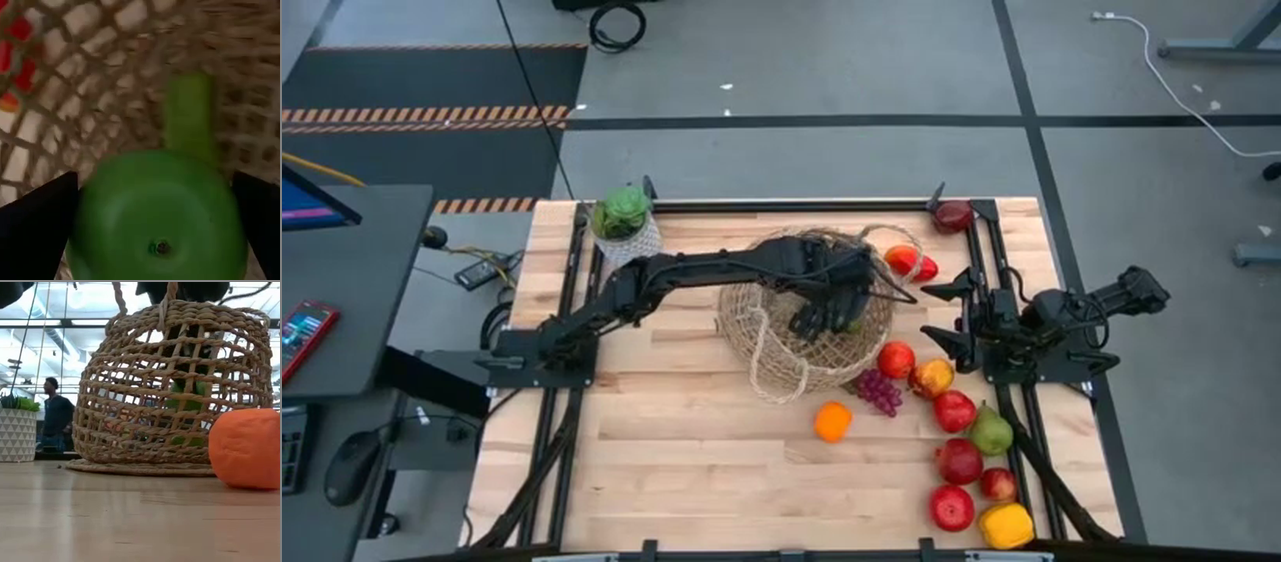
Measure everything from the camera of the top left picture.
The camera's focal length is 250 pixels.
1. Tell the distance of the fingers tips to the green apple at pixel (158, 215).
I'd put it at 3 cm.
